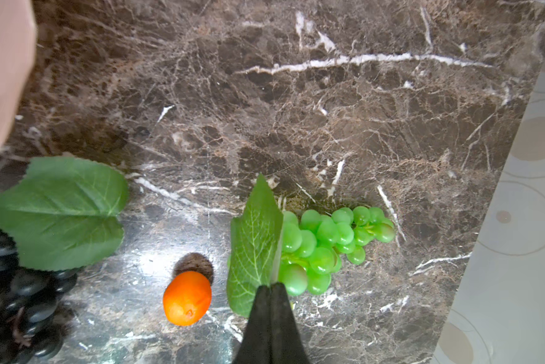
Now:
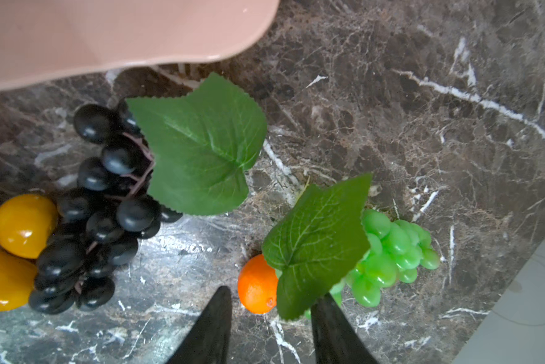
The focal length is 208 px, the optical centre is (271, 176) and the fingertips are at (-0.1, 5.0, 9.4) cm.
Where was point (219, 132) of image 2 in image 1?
[66, 197]
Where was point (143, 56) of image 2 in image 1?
out of view
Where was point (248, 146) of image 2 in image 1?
[105, 196]
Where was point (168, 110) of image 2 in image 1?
[8, 199]
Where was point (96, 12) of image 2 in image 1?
out of view
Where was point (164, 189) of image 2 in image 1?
[33, 258]
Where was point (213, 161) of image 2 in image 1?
[72, 221]
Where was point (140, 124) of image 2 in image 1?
out of view
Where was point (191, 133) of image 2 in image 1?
[37, 208]
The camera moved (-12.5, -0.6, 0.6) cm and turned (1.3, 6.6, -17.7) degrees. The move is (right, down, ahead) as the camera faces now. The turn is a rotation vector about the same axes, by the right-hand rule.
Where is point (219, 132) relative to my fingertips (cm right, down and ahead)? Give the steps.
In image 1: (66, 197)
Lens distortion: small
With the camera's turn undone = (66, 197) rotated by (-1.3, -6.6, 17.7) degrees = (16, 129)
Disparity in x = 16 − 219 = -203 px
Pixels from centre = 16 − 271 = -255 px
Depth = (focal length × move right − pixels from centre × move ahead) / disparity = (208 × (-12.5) − (-255) × 0.6) / (-203) = (-2600 − (-153)) / (-203) = -2447 / (-203) = 12.1 cm
Right of the camera ≈ -3.0 cm
Down from the camera ≈ -2.4 cm
Offset = (right, down, depth) − fingertips = (-3.0, -2.4, 12.1) − (-0.1, 5.0, 9.4) = (-2.9, -7.4, 2.7) cm
Would the fingertips close on that exact spot? no
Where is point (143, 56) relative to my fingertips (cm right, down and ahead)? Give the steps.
In image 1: out of view, so can't triangulate
Depth ≈ 8.6 cm
Right of the camera ≈ -5.3 cm
Down from the camera ≈ -4.7 cm
Offset = (right, down, depth) − fingertips = (-5.3, -4.7, 8.6) − (-0.1, 5.0, 9.4) = (-5.2, -9.7, -0.8) cm
Would the fingertips close on that exact spot? no
